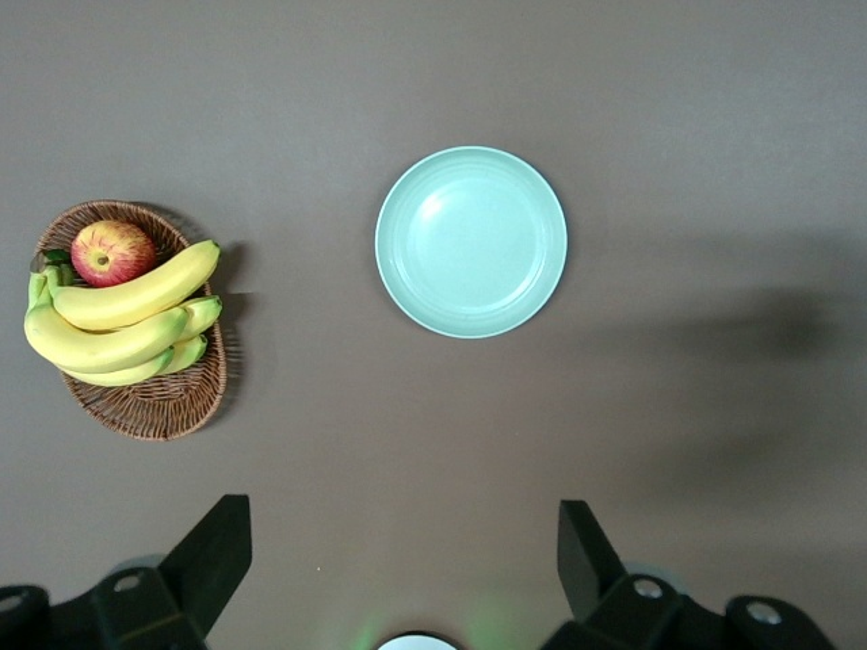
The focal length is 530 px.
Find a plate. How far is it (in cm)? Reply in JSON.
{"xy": [469, 243], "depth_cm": 56.6}
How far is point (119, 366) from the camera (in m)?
0.526
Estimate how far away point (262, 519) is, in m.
0.681
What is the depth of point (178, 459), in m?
0.668
